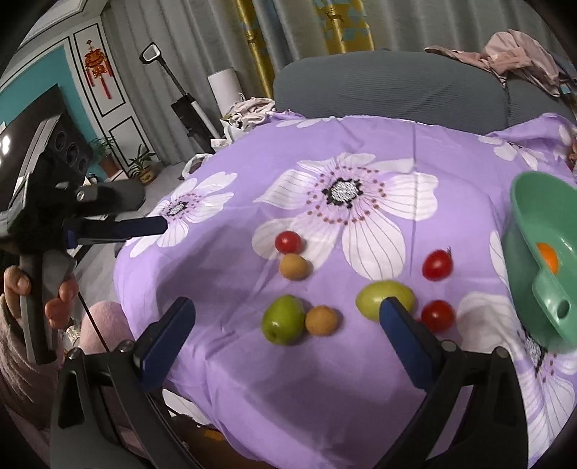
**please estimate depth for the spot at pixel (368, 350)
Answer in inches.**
approximately 5.7 in

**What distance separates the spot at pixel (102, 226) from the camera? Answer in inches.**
approximately 6.0 in

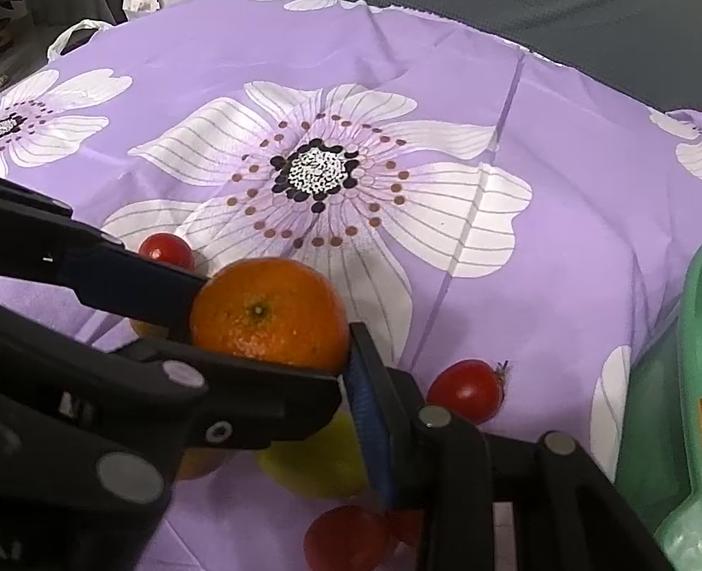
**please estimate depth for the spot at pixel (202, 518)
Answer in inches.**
approximately 5.4 in

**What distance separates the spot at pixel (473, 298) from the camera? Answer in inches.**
approximately 8.0 in

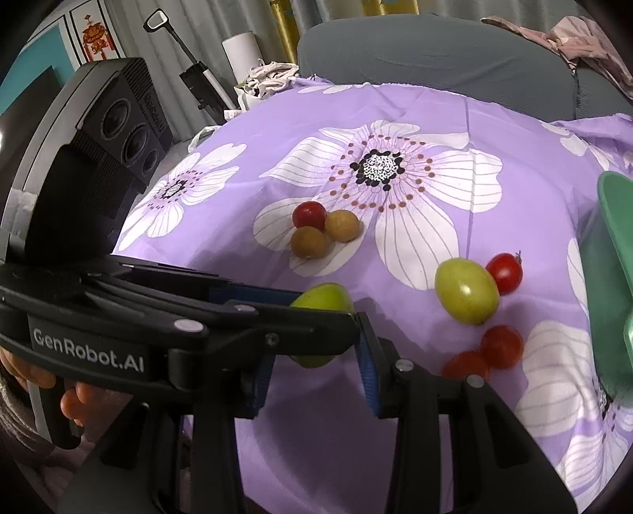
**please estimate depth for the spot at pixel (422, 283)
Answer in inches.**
approximately 6.1 in

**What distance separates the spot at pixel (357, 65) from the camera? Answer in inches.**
approximately 18.6 in

